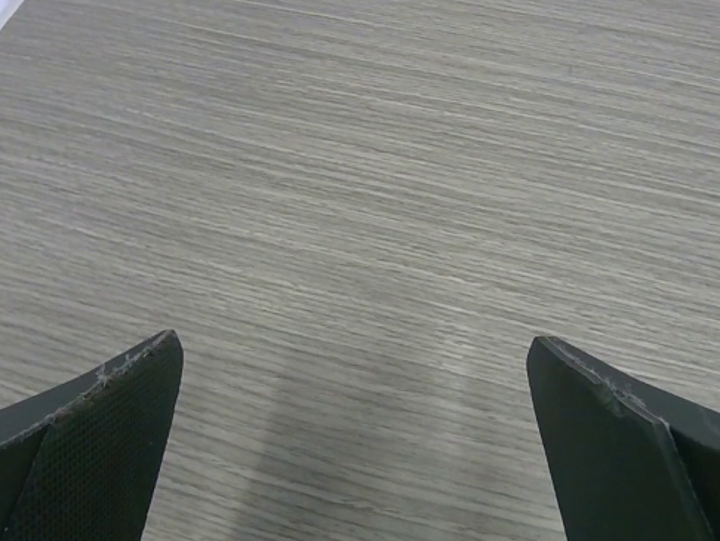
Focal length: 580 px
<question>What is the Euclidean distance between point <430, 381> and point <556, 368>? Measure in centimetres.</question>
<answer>7.6cm</answer>
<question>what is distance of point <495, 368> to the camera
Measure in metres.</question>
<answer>0.206m</answer>
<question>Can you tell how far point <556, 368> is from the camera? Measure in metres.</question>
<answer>0.134m</answer>
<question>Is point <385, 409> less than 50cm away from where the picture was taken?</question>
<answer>Yep</answer>
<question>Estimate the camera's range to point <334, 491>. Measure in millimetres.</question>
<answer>188mm</answer>
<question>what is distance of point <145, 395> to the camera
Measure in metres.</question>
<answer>0.127m</answer>
